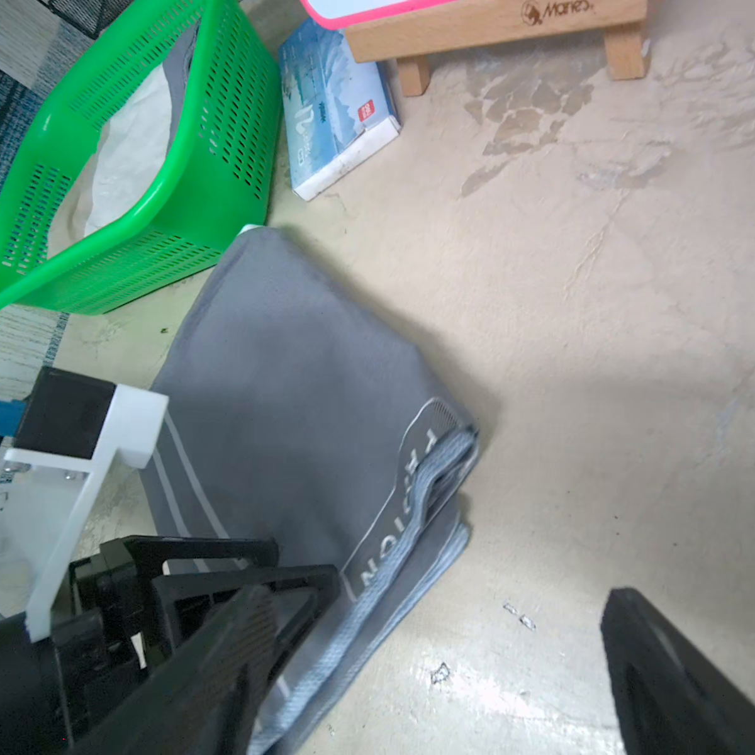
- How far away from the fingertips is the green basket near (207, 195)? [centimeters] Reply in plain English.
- The gap between the jaw tips and the green basket is about 33.0 cm.
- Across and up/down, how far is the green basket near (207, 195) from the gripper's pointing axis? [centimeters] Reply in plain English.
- To line the gripper up with the green basket near (207, 195) in its own frame, it should move 17.4 cm left and 5.8 cm up.
